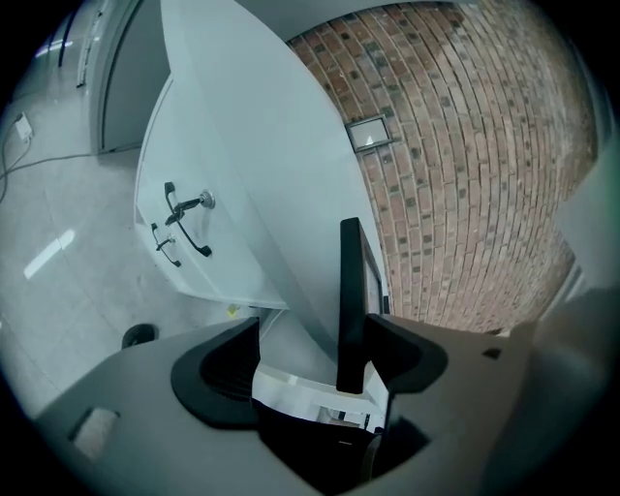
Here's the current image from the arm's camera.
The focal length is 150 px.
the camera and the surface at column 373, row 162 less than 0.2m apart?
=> nope
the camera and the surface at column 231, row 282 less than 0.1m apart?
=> nope
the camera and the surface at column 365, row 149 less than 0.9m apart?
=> yep
